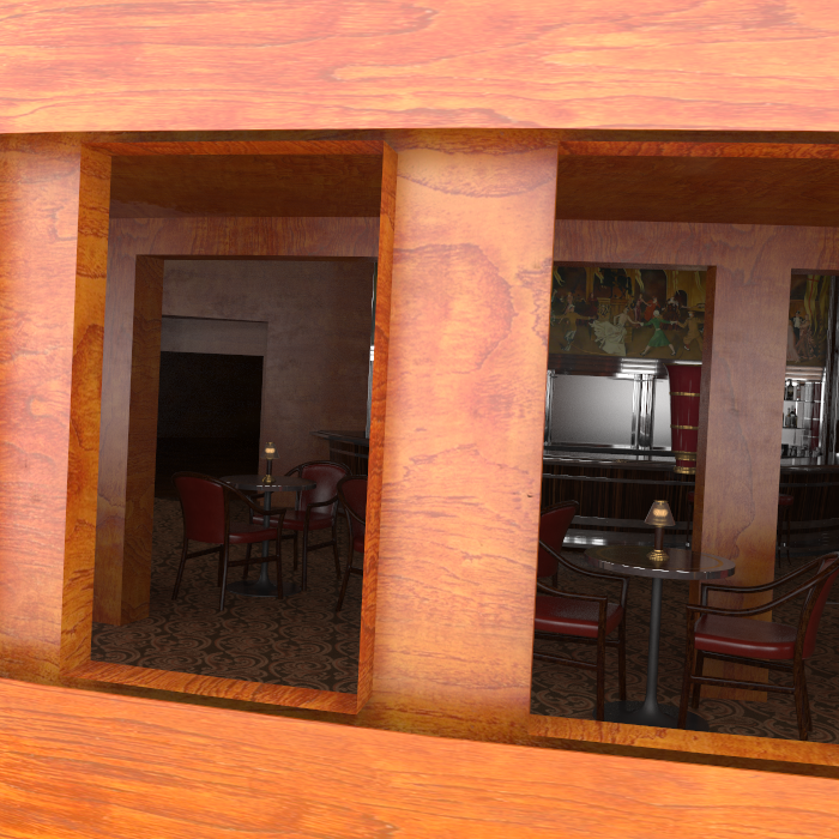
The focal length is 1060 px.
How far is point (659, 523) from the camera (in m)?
4.59
